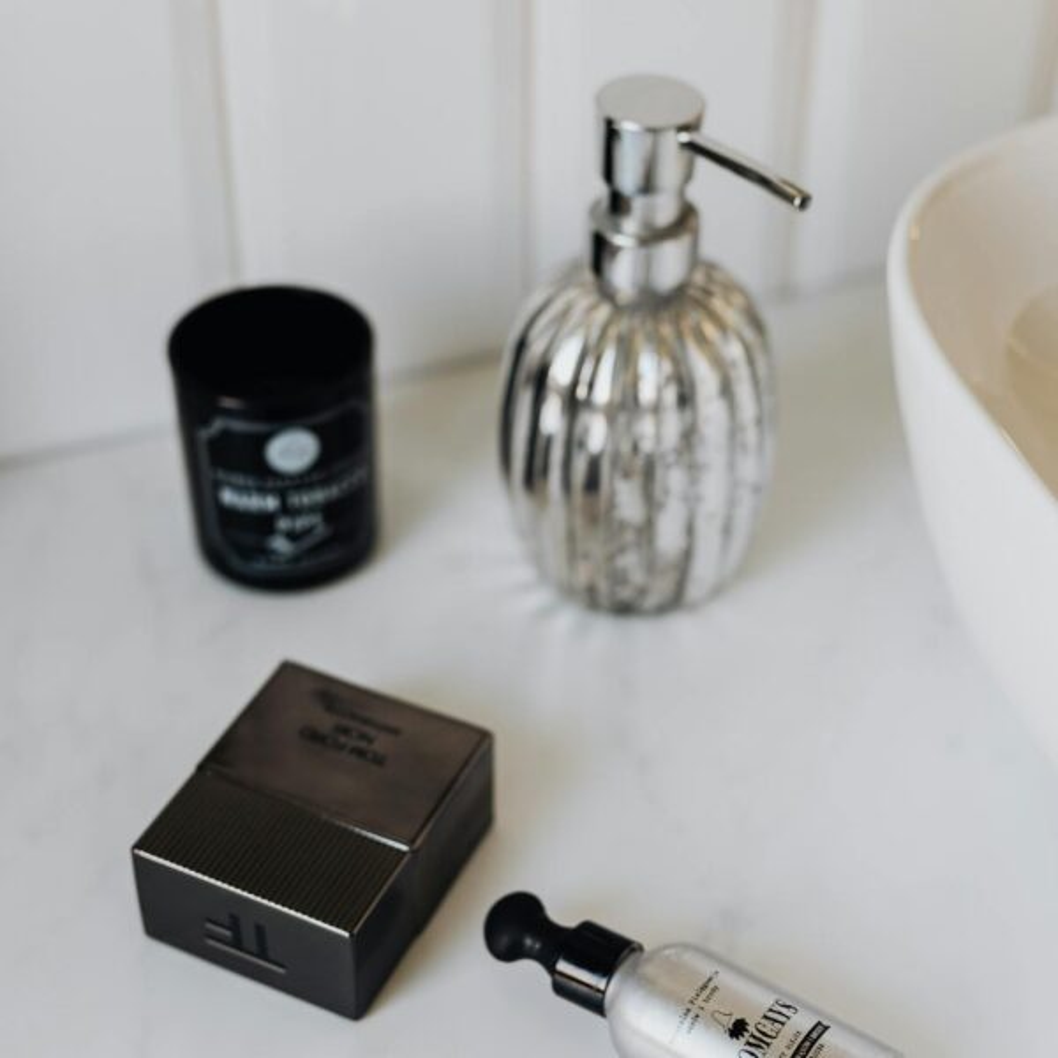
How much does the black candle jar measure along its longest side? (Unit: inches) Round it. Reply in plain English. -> My estimate is 4 in.
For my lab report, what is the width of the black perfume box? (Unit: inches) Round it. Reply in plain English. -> 3 in, roughly.
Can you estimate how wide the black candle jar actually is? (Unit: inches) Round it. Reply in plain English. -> Around 2 in across.
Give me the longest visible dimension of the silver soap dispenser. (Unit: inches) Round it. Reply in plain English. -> I'd say 6 in.
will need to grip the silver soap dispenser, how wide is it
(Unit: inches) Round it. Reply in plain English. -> About 3 in.
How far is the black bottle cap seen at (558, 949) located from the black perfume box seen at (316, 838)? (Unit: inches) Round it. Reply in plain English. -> Around 3 in.
